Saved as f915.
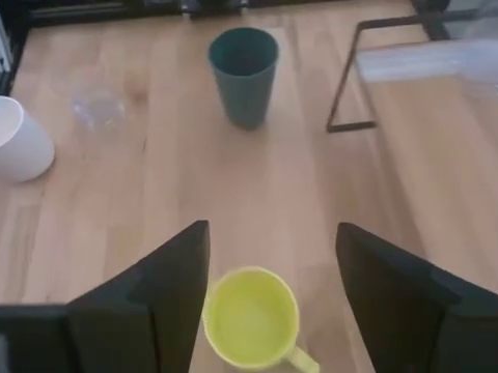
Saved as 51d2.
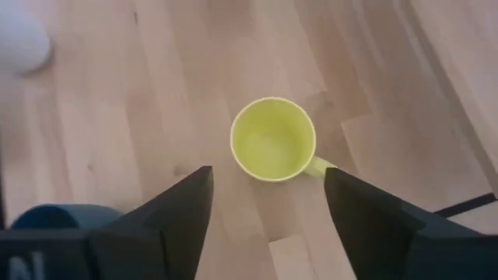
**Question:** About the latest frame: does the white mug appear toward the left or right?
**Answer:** left

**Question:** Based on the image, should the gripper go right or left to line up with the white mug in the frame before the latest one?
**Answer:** left

